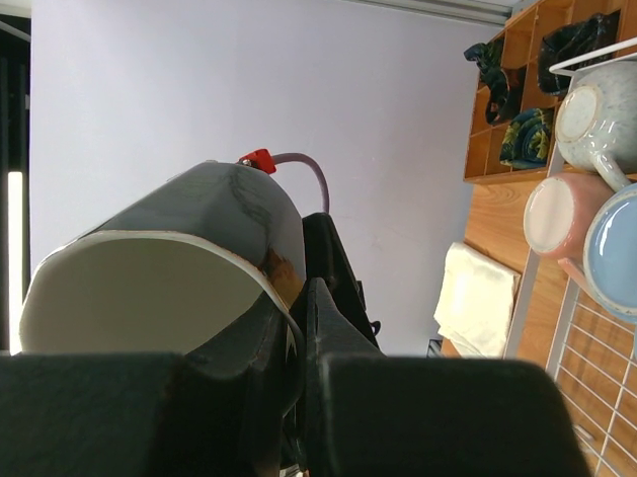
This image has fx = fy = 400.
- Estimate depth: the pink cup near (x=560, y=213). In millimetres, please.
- 353 millimetres
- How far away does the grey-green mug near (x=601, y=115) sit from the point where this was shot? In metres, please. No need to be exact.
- 0.33 metres
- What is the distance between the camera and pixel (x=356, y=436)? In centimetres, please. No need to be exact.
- 3 centimetres
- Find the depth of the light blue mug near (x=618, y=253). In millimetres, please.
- 293 millimetres
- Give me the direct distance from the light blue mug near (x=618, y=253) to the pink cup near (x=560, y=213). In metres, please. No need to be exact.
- 0.07 metres
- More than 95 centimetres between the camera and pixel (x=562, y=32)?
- No
